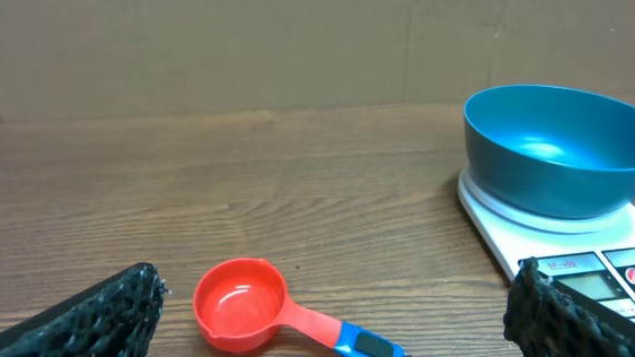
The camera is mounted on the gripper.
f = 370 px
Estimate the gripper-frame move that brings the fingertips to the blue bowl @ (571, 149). Move 24.1 centimetres to the right, 9.1 centimetres down and 27.5 centimetres forward.
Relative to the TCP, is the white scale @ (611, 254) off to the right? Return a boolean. True
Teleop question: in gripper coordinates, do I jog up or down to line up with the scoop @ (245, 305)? For pointing at the scoop @ (245, 305), the required vertical shift in the end effector's frame is down.
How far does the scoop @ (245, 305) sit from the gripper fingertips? Something like 20.2 centimetres.
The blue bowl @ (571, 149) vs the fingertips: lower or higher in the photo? The blue bowl @ (571, 149) is higher in the photo.
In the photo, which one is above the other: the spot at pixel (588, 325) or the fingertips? In the photo, the fingertips are above the spot at pixel (588, 325).
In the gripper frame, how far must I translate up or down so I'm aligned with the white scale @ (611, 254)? Shift 12.8 centimetres down.
